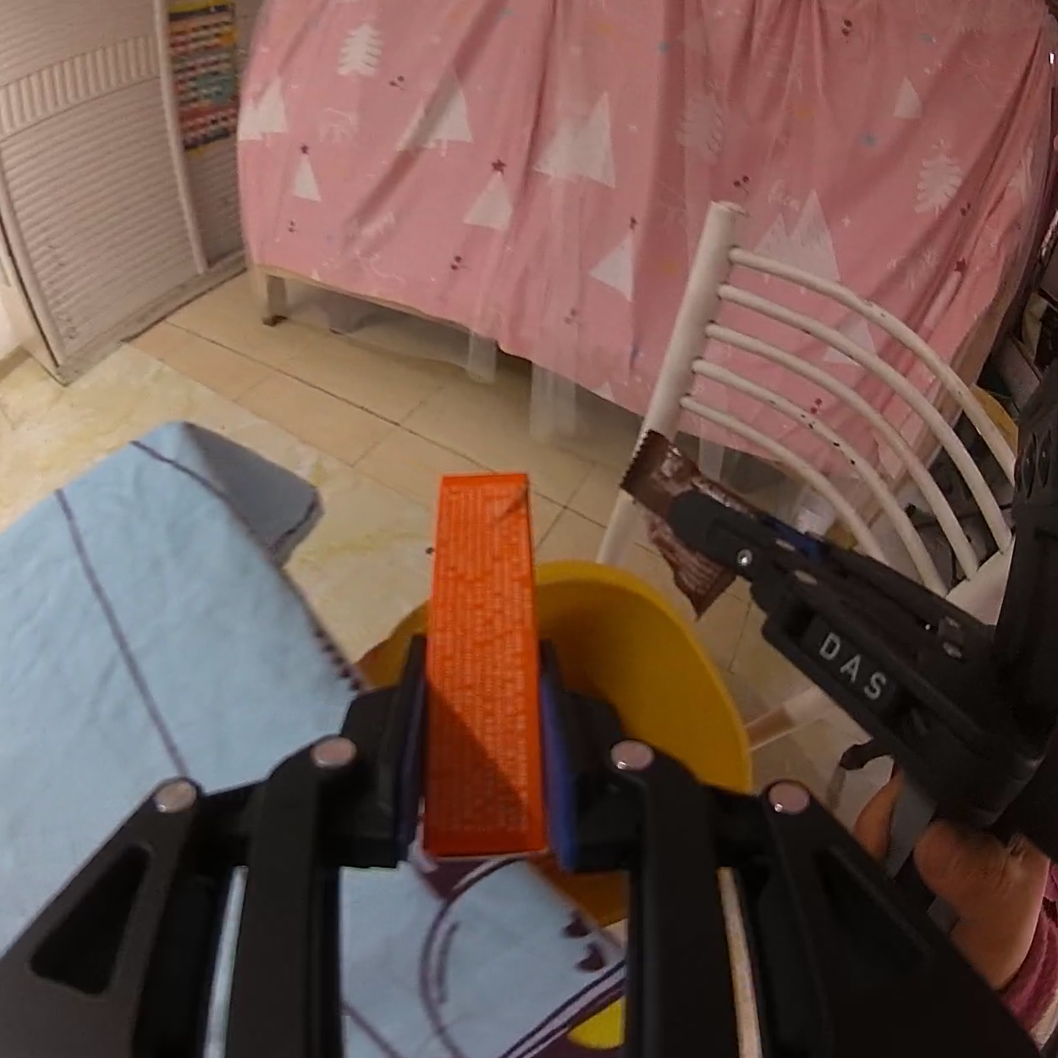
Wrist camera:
<question>will need to grip the long orange box, how wide is it
Report lengths in mm. Number only.</question>
<answer>23</answer>
<question>i need the depth for the long orange box
Report lengths in mm. Number only.</question>
<answer>108</answer>
<question>Which is further off, the light blue cloth or the yellow bin?</question>
<answer>yellow bin</answer>
<question>Which is farther away in this picture, the pink cover or the wrapper?</question>
<answer>pink cover</answer>
